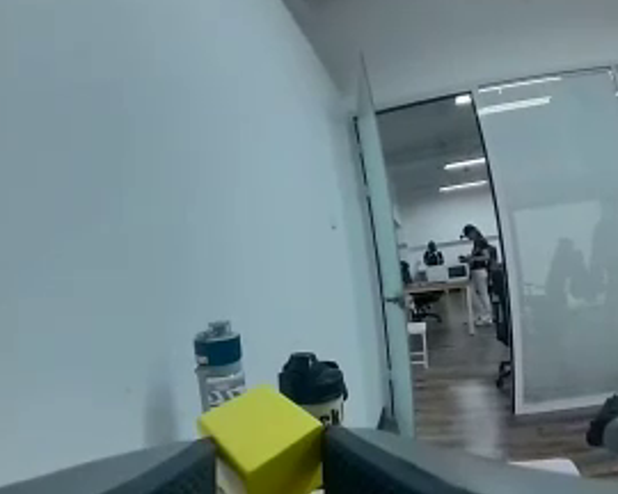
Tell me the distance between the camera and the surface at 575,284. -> 2.10m
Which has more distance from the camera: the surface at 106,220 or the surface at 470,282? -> the surface at 470,282
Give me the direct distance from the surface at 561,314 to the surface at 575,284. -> 0.23m
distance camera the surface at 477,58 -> 2.30m
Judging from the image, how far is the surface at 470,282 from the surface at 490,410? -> 2.03m
